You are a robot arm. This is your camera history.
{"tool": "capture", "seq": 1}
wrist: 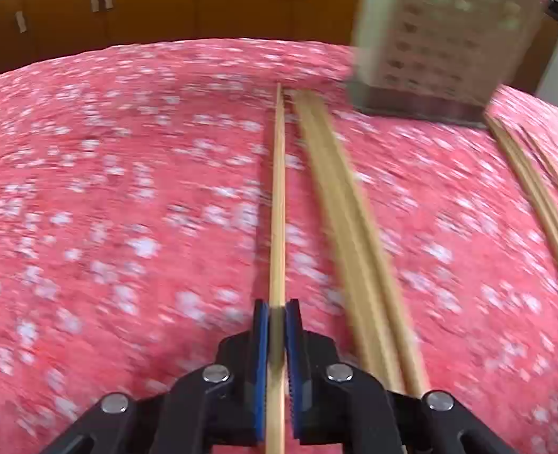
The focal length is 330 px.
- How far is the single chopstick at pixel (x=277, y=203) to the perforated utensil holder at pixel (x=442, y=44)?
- 0.167 m
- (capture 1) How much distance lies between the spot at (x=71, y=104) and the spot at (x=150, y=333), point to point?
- 0.214 m
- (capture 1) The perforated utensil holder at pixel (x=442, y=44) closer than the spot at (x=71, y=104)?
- Yes
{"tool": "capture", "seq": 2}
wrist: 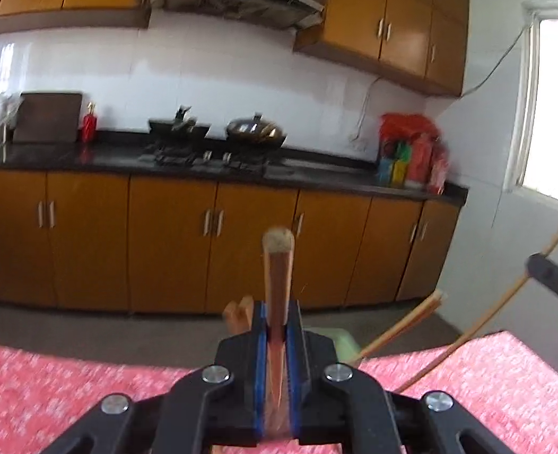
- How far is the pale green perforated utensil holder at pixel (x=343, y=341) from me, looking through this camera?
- 0.378 m
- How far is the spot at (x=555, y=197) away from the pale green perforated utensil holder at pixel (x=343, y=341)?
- 1.738 m
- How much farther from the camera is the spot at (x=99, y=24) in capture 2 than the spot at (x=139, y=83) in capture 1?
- 1.113 m
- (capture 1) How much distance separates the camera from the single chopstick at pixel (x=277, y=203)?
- 0.161 m
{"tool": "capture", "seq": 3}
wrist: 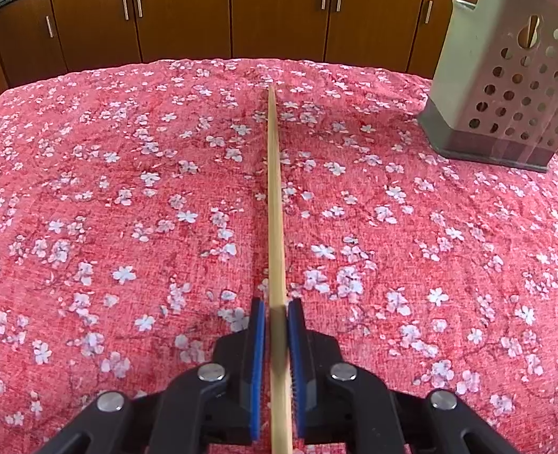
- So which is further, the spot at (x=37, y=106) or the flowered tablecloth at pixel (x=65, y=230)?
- The spot at (x=37, y=106)
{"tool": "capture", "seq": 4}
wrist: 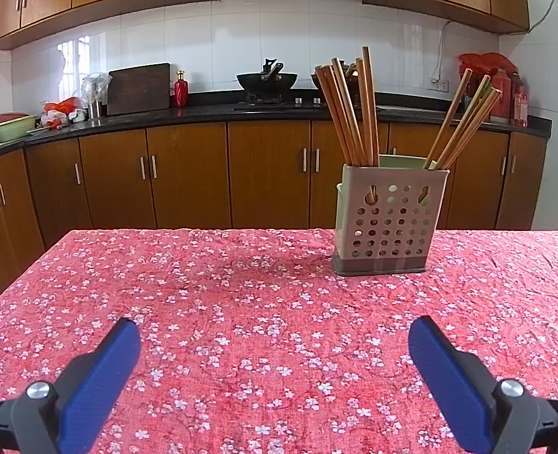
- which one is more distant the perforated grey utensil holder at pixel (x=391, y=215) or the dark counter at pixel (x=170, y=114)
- The dark counter
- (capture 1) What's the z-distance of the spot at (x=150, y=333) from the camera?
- 0.121 m
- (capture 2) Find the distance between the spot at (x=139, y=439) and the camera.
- 0.060 m
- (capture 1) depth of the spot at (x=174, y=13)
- 1.037 m
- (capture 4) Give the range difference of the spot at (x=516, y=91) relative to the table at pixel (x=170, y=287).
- 1.133 m
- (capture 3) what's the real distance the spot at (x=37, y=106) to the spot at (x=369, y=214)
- 0.316 m
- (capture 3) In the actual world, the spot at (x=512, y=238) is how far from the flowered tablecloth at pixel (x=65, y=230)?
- 0.262 m
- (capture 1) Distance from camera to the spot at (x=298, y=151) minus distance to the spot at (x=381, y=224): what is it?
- 0.031 m
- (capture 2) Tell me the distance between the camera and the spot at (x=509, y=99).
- 1.525 m
